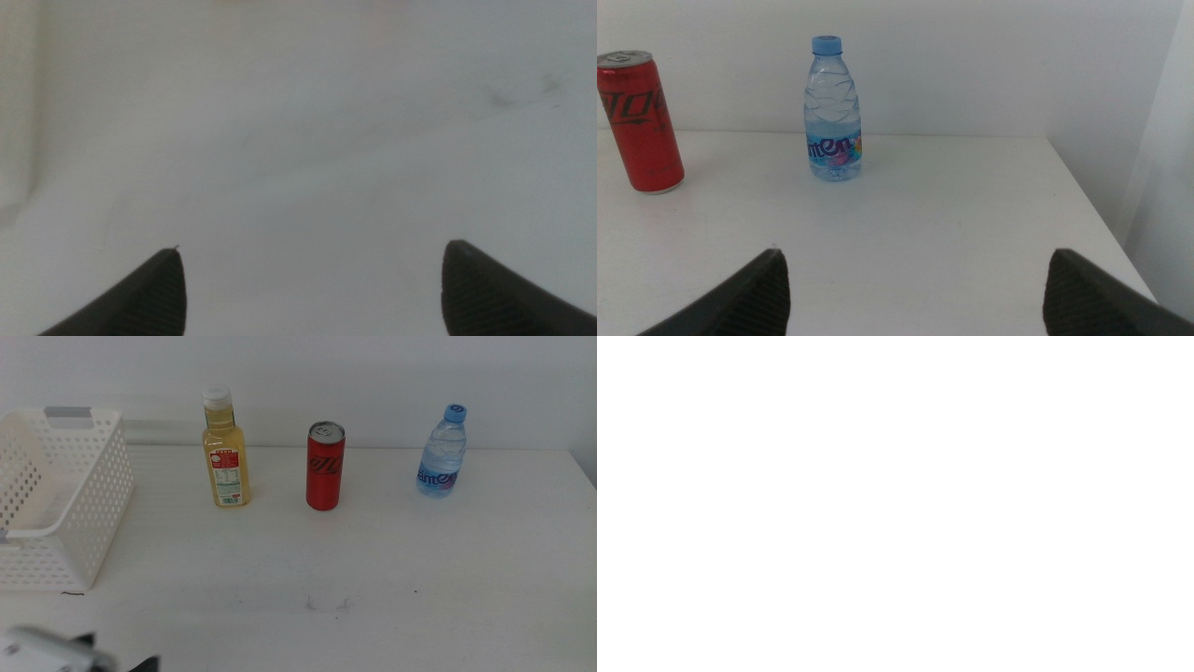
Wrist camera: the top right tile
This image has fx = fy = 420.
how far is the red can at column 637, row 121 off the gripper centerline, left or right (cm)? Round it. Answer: The lateral move that lines the hand up with the red can at column 637, row 121 is 28 cm to the left.
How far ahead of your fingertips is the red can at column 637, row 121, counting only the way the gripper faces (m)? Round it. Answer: For the fingertips to be even with the red can at column 637, row 121, the arm must advance 0.33 m.
